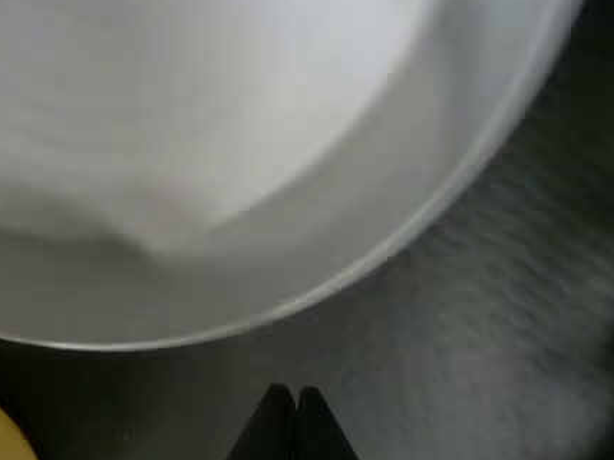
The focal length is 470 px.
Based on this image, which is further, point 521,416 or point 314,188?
point 521,416

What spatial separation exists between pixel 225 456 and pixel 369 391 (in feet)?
0.151

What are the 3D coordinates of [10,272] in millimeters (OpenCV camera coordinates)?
(-69, 10, 105)

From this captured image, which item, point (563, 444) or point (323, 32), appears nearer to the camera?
point (323, 32)

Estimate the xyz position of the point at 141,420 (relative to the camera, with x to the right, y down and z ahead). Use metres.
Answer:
(-0.047, 0.054, 0.129)

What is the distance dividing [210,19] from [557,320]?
113mm

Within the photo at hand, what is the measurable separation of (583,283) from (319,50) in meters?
0.087

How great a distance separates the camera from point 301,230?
10.6 centimetres

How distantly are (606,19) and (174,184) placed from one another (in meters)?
0.103

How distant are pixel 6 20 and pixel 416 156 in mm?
94

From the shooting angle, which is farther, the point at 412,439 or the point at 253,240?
the point at 412,439

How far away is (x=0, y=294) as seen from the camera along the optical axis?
10.2 cm

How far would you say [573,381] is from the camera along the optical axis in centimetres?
12.7

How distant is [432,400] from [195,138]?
0.306 feet

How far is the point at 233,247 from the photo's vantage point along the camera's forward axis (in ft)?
0.361

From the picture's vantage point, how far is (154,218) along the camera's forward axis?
11.1 centimetres

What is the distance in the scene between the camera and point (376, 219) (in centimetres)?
9.8

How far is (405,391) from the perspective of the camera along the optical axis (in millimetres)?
127

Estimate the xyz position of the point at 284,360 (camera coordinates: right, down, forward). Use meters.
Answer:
(-0.006, 0.035, 0.125)

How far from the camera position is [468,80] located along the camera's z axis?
93 mm

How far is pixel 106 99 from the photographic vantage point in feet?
0.344
